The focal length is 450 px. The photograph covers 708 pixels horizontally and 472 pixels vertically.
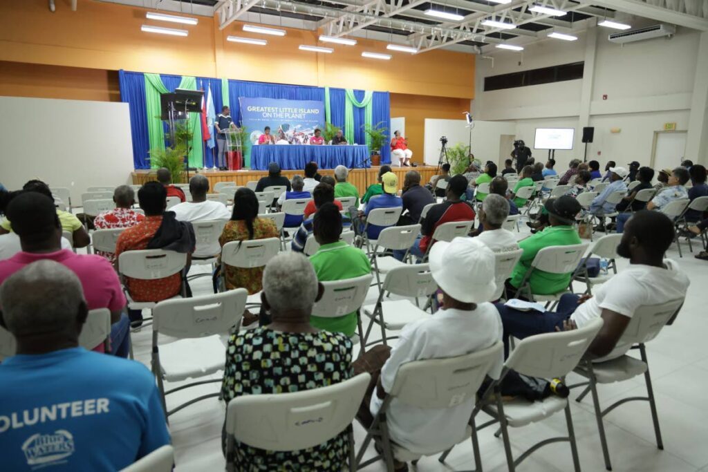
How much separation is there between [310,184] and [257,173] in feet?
17.3

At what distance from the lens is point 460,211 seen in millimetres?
4508

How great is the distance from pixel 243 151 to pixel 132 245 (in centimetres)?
1055

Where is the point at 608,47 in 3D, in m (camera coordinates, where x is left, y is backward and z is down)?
(-8.00, -14.08, -5.93)

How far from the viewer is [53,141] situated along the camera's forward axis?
10.6 metres

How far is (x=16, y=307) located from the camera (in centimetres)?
107

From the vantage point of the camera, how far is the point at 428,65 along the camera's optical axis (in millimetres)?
17250

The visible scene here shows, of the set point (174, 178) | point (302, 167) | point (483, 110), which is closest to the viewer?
point (174, 178)

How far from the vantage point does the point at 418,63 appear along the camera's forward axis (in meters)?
17.0

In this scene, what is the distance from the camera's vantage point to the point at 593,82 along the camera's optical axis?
14562 millimetres

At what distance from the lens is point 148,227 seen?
125 inches

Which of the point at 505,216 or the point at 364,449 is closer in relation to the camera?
the point at 364,449

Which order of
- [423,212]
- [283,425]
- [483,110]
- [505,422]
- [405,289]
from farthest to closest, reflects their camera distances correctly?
[483,110] > [423,212] > [405,289] > [505,422] > [283,425]

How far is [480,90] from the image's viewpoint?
1866 centimetres

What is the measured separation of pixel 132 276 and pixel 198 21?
12.1 meters

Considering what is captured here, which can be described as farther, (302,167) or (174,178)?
(302,167)

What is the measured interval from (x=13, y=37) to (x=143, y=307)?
11215mm

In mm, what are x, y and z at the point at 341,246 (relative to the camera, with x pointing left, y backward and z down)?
(75, -2645, 61)

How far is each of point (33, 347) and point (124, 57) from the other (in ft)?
43.0

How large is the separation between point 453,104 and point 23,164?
15.3 metres

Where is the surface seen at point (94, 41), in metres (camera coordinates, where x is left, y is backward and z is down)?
(6.65, -11.48, -4.98)

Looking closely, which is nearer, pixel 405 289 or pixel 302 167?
pixel 405 289

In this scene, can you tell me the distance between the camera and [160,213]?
327cm
